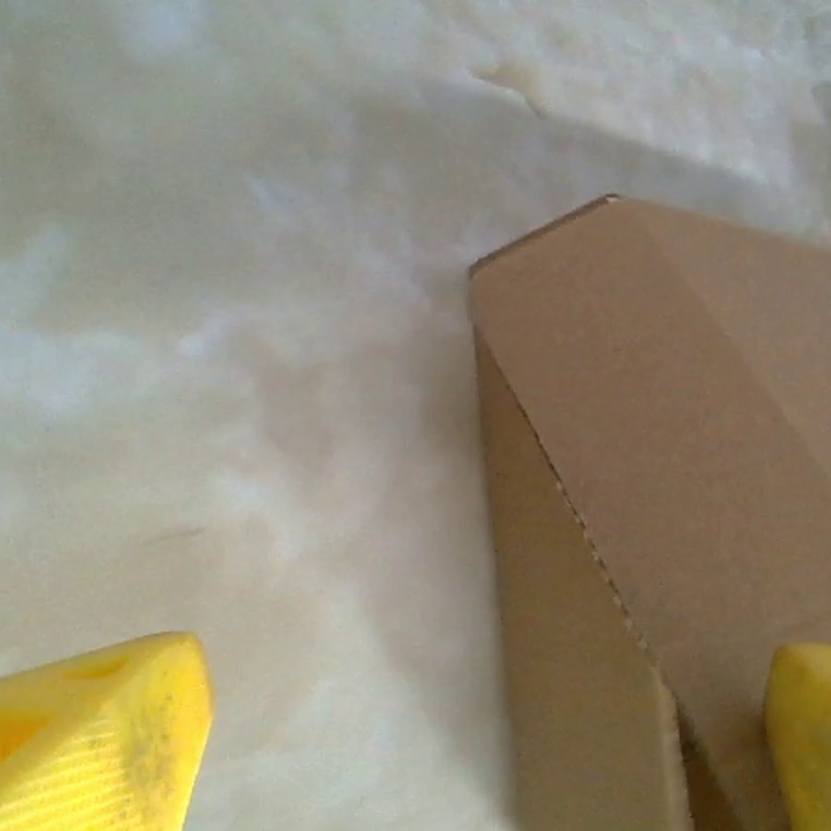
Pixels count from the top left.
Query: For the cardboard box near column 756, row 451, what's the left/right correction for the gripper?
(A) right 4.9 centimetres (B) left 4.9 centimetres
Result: (A) right 4.9 centimetres
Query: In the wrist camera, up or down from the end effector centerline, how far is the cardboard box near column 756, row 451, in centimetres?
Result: Up 0.6 centimetres
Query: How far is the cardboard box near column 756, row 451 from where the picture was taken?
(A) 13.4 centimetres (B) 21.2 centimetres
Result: (A) 13.4 centimetres
